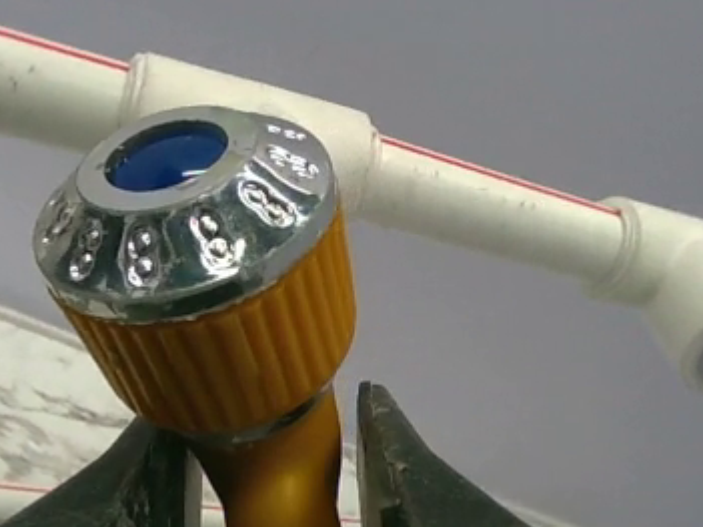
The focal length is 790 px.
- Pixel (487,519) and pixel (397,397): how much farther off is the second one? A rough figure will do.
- 62 cm.
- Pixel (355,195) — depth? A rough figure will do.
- 21 cm.
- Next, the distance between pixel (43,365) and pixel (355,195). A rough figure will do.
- 53 cm.
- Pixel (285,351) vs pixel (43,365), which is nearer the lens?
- Pixel (285,351).
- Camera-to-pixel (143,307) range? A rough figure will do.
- 9 cm.
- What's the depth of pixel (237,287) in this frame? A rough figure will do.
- 9 cm.
